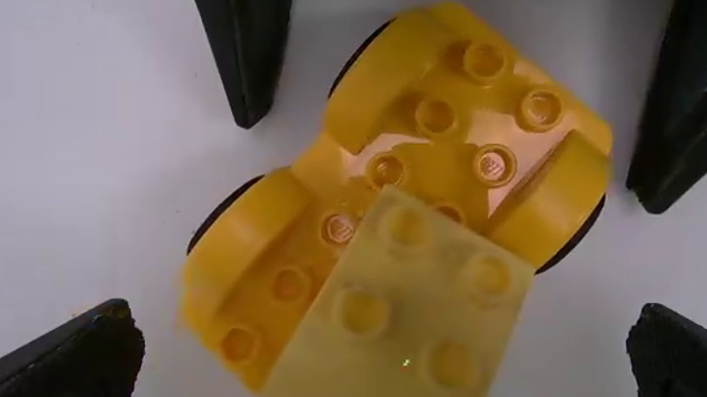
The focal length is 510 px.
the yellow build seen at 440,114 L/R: right
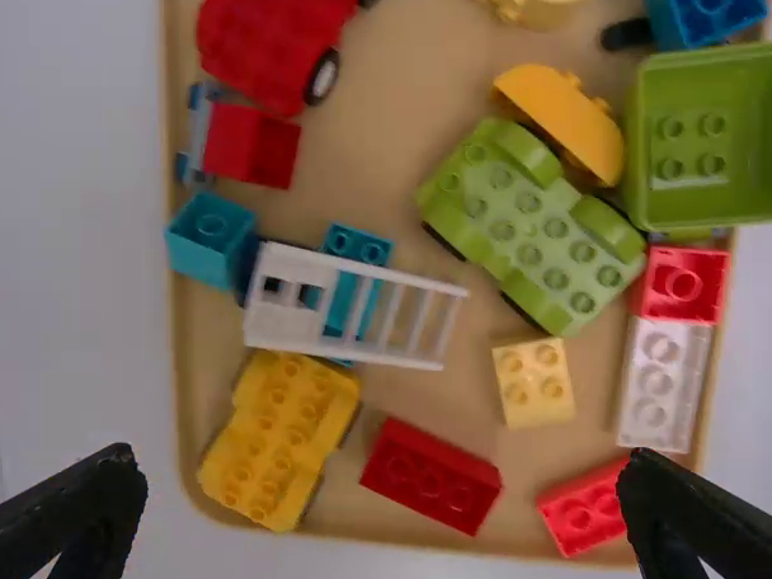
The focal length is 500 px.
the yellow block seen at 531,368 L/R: right
